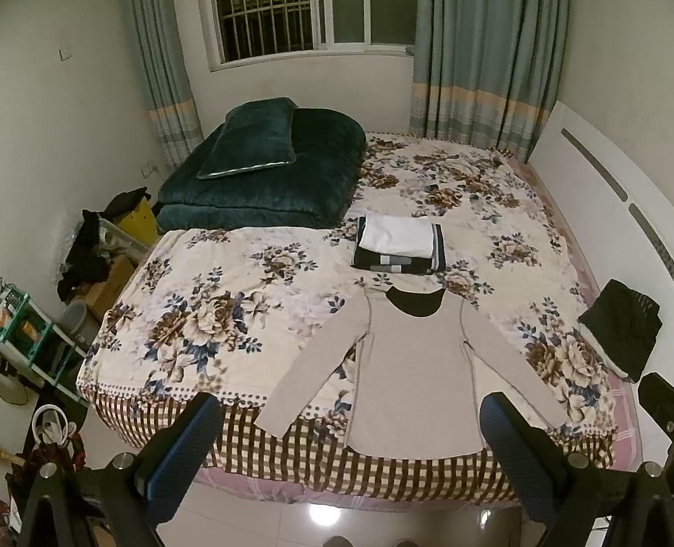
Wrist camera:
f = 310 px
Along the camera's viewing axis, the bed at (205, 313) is 90.8 cm out.
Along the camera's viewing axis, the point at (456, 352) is 78.1 cm out.
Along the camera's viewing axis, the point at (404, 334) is 82.7 cm out.
